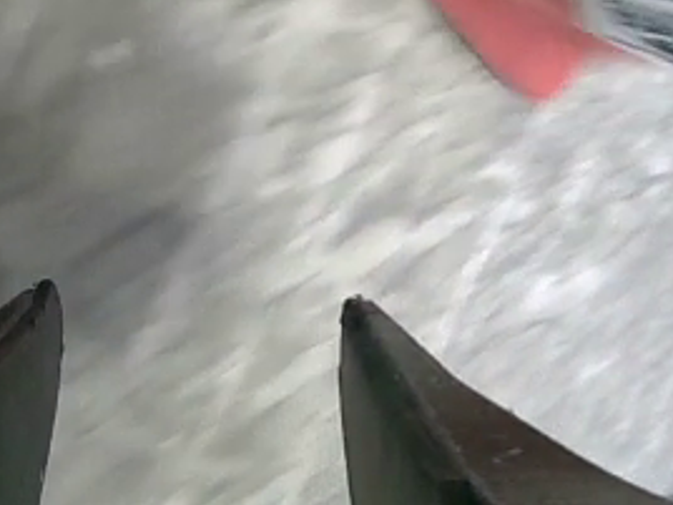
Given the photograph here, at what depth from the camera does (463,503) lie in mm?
77

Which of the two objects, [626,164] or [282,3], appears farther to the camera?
[626,164]

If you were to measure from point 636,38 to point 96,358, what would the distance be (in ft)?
0.350

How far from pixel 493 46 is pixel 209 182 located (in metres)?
0.073

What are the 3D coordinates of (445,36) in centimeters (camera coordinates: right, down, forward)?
(2.3, -4.6, 21.2)

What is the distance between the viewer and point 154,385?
0.185 meters

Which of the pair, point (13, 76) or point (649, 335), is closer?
point (13, 76)

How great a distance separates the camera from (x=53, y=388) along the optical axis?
0.143m

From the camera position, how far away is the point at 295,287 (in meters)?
0.207

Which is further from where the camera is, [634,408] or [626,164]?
[634,408]

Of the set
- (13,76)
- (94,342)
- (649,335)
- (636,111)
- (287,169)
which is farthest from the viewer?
(649,335)

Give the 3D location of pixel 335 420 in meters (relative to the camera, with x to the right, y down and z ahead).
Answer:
(-0.001, 0.040, 0.241)

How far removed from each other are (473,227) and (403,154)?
0.045 meters

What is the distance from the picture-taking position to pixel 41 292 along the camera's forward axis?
14.1cm

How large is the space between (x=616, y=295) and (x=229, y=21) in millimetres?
227

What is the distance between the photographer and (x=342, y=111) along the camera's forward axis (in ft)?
0.643

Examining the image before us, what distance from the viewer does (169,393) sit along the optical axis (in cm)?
18.9

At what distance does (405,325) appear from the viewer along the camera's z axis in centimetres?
24.8

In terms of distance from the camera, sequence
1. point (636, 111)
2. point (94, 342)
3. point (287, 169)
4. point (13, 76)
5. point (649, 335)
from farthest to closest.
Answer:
point (649, 335), point (636, 111), point (287, 169), point (94, 342), point (13, 76)

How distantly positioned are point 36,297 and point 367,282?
10.3 cm

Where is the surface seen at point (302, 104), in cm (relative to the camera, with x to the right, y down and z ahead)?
(-0.7, -2.8, 18.6)

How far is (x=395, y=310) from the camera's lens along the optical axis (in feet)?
0.794

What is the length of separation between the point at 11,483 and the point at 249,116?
8.2cm
